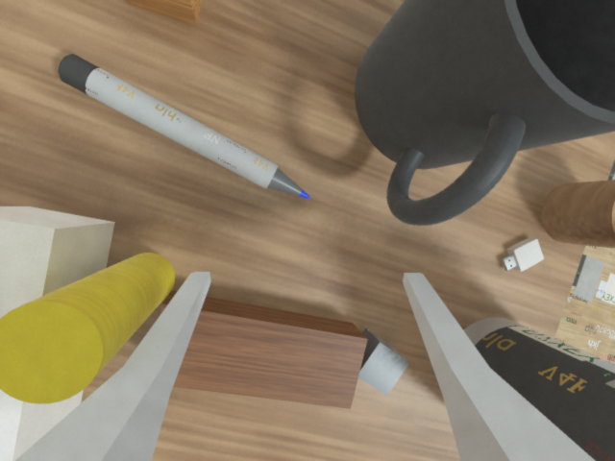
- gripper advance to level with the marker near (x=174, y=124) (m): 0.049
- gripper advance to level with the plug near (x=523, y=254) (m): 0.060
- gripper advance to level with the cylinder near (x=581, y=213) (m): 0.057
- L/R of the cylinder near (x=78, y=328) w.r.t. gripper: left
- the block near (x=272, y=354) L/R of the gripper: left
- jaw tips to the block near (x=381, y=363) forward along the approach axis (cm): 0.9
